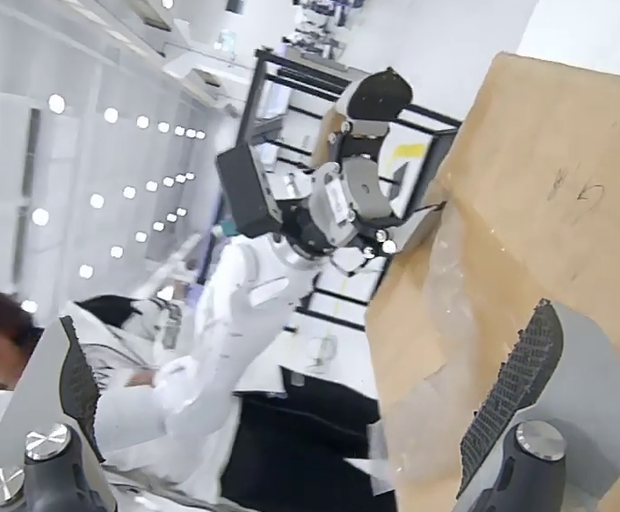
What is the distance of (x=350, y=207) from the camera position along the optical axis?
1.233 ft

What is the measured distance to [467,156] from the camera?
1.031 feet

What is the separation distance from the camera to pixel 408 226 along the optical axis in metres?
0.347

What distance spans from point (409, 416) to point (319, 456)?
68.1cm

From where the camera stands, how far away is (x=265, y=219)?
0.335 metres

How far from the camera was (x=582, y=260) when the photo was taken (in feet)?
0.608

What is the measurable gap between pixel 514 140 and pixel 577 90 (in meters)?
0.048

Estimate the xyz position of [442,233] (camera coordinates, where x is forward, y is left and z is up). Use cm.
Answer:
(31.6, -8.9, 1.5)

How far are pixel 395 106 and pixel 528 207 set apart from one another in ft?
0.565

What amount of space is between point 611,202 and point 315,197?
10.19 inches

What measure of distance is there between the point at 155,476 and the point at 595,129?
0.832 metres

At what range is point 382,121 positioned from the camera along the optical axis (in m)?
0.375

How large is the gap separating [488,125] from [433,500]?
9.33 inches

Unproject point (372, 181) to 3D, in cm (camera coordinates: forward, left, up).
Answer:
(38.7, -4.8, 6.4)

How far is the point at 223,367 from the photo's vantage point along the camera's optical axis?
56.3 cm

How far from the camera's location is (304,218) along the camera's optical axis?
41.6 centimetres

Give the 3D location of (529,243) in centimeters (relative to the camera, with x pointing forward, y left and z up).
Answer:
(22.2, -10.8, 0.6)

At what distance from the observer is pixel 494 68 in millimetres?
313
